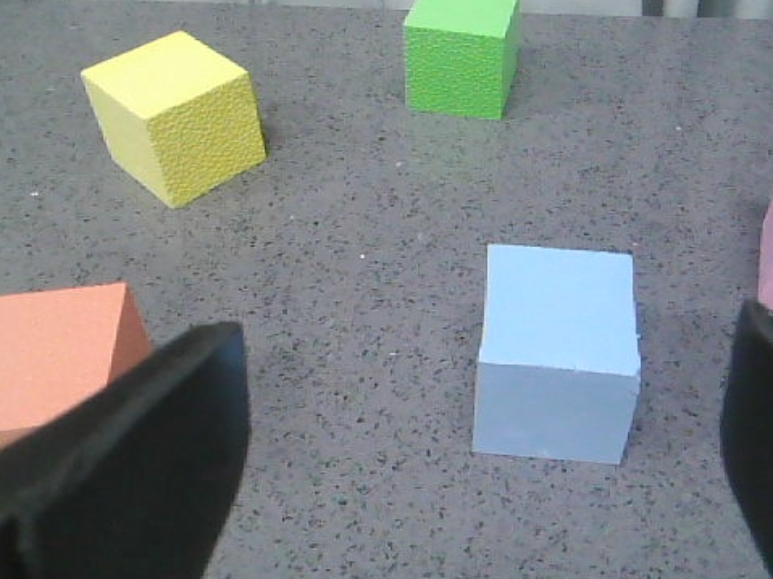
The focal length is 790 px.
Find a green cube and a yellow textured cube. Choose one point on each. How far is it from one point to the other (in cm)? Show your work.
Green cube: at (460, 24), depth ≈ 46.1 cm
Yellow textured cube: at (173, 105), depth ≈ 39.4 cm
Offset across the image ≈ 15.0 cm
Depth offset = 46.1 − 39.4 = 6.7 cm
Distance = √(offset across the image² + depth offset²) = √(15.0² + 6.7²) = 16.4 cm
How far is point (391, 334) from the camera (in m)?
0.366
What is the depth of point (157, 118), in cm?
38.9
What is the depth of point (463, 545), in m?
0.293
